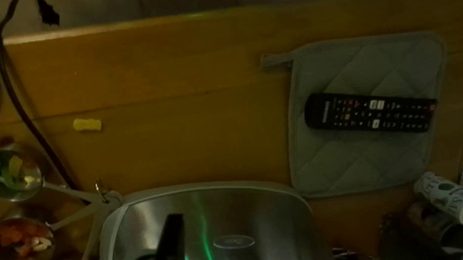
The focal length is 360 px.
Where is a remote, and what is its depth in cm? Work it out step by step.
Location: (371, 113)
Endpoints: (369, 130), (371, 95)
Span in pixels = √((371 − 369)² + (130 − 95)²) = 35 px
Physical span ≈ 4.3 cm
Distance = focal length × physical span / span in pixels = 360 × 4.3 / 35 = 44.2 cm
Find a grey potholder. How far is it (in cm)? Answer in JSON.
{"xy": [342, 170], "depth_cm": 50.6}
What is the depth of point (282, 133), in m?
0.470
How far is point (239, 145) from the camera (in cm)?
46.6
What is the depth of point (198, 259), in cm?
34.4
